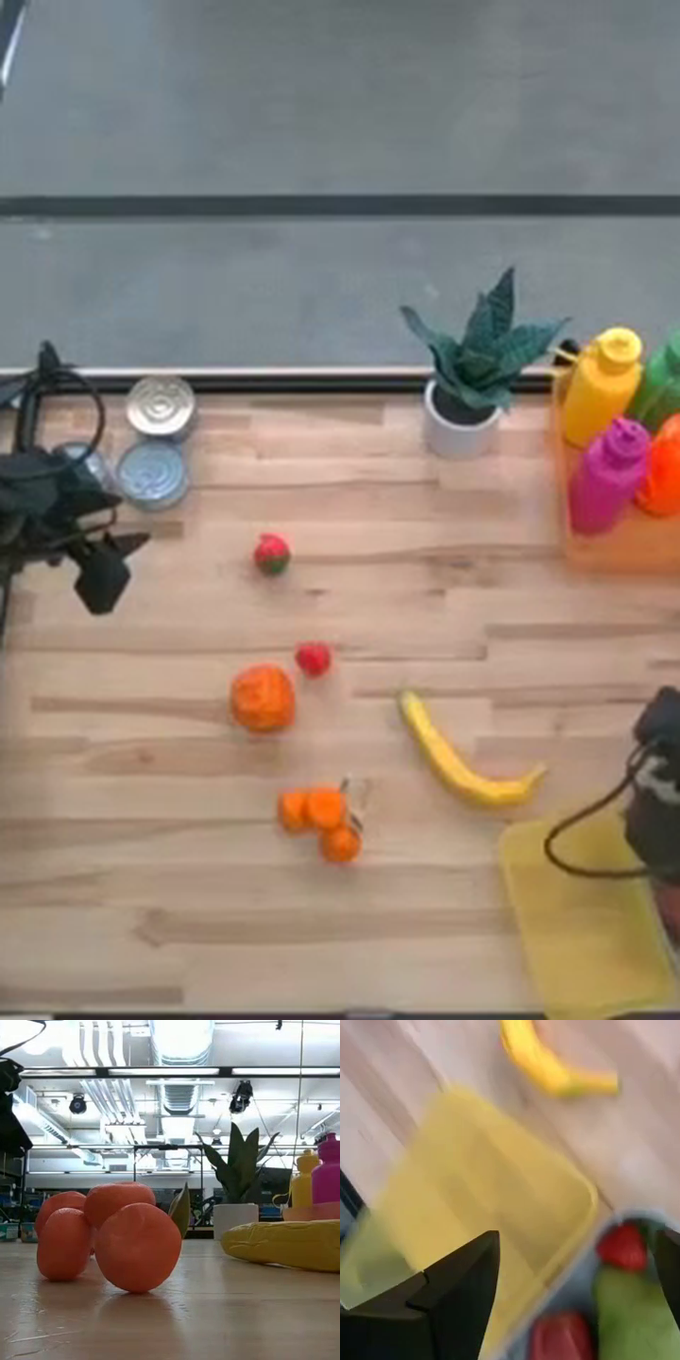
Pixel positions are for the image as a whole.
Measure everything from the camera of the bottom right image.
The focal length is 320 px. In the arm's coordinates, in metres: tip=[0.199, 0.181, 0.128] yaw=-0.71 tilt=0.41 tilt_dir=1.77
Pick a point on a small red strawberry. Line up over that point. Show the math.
Small red strawberry: at (622, 1247)
Spot straight below the gripper: (627, 1199)
Gap right in the image ≈ 0.001 m
Gap up in the image ≈ -0.029 m
Image right, in the arm's axes = (cos(yaw), sin(yaw)) = (cos(-0.71), sin(-0.71)) = (0.758, -0.652)
Image up, in the arm's axes = (-sin(yaw), cos(yaw)) = (0.652, 0.758)
Move = gap right × image right + gap up × image up = 0.001 × (0.758, -0.652) + (-0.029) × (0.652, 0.758) = (-0.018, -0.023) m
Target = tip + move = (0.199, 0.181) + (-0.018, -0.023) = (0.181, 0.158) m
Length of the move = √((-0.018)² + (-0.023)²) = 0.029 m
Lined up to begin with (within 0.02 m)? 0.029 ≥ 0.02, so no
